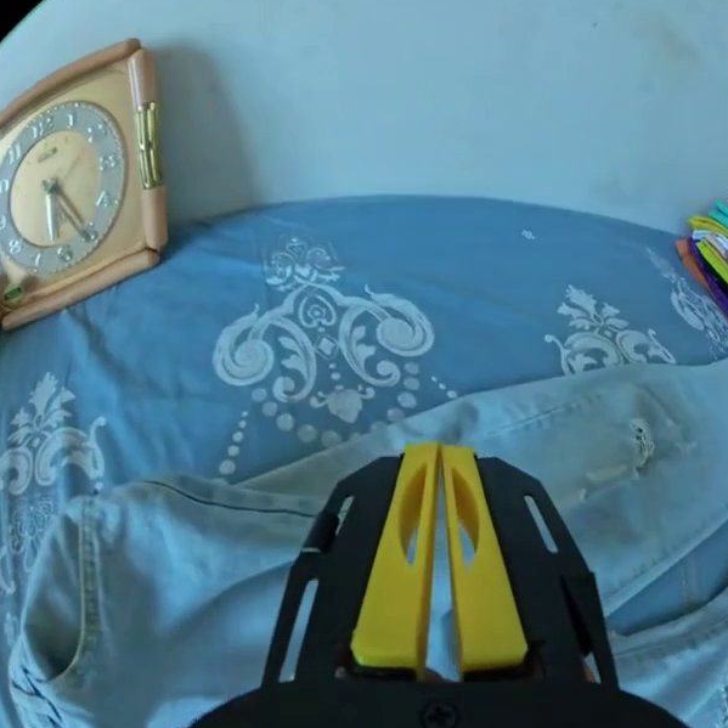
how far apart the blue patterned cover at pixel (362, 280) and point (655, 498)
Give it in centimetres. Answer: Roughly 50.6cm.
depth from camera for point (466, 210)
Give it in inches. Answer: Looks like 26.8in.
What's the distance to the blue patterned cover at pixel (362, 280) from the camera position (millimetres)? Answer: That's 522mm.
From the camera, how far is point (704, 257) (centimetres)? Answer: 61.3cm or so.
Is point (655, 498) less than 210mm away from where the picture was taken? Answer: no
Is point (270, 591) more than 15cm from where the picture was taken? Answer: yes
